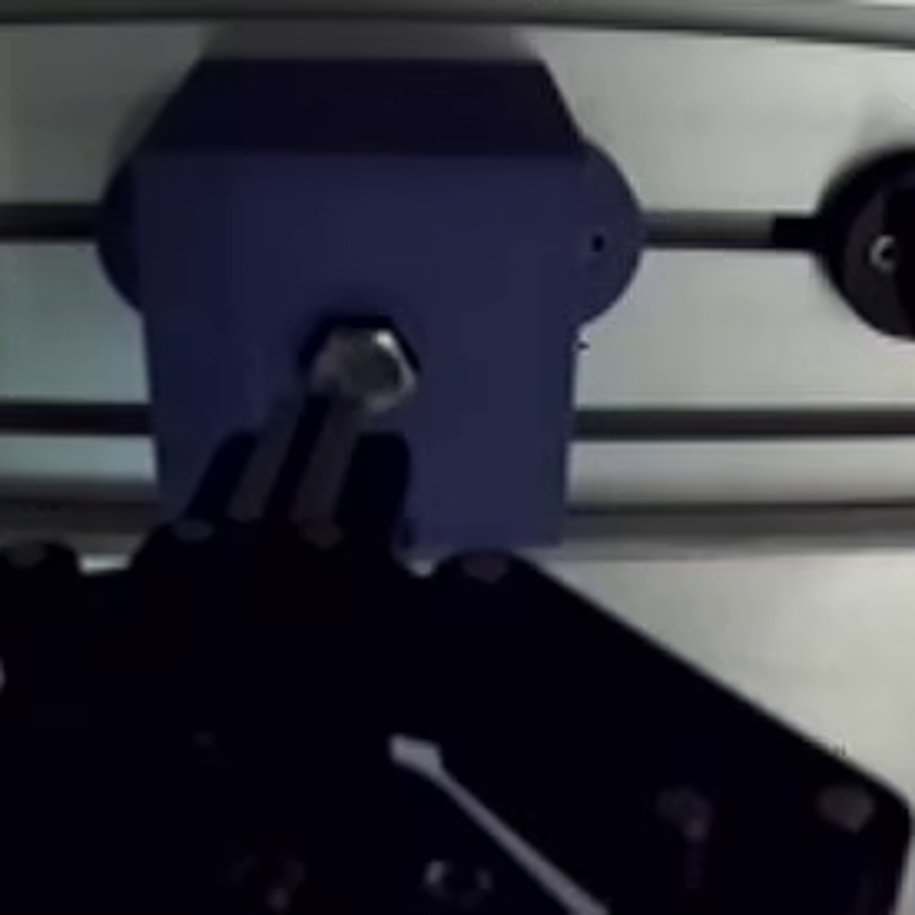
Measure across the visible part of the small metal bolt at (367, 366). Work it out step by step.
Physical span ≈ 1.8 cm
Edge pixels: (318, 347), (416, 386)
Span in pixels = √((416 - 318)² + (386 - 347)²) = 105 px
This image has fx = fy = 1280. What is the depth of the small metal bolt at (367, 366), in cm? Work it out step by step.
Distance = focal length × physical span / span in pixels = 1280 × 1.8 / 105 = 21.9 cm
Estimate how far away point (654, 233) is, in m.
0.293
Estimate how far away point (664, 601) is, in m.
0.319
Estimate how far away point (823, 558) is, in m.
0.318
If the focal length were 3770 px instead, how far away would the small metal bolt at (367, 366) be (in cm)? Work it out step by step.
Distance = focal length × physical span / span in pixels = 3770 × 1.8 / 105 = 64.6 cm
